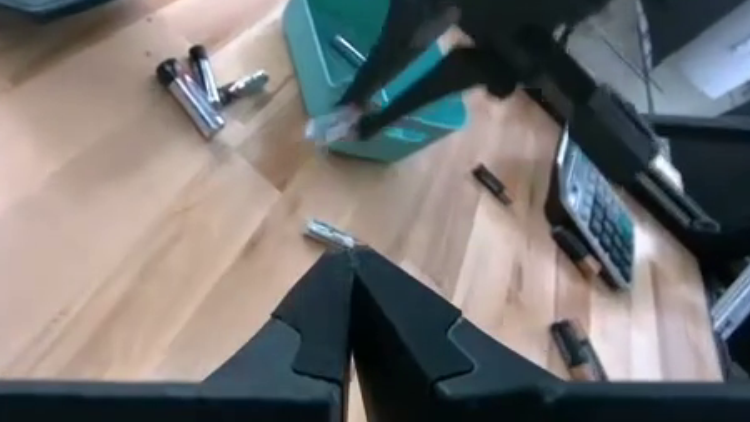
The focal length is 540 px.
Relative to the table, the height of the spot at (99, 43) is 0 millimetres.
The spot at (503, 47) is 147 millimetres above the table.
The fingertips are 149 millimetres off the table.
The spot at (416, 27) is 127 millimetres above the table.
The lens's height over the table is 227 millimetres.
